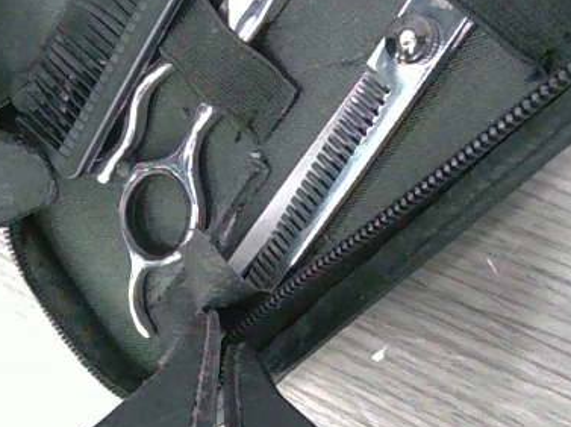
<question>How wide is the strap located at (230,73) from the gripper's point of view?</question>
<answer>16 mm</answer>
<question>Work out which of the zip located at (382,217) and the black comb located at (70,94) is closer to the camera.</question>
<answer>the zip</answer>
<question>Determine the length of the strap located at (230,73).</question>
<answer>33 mm</answer>
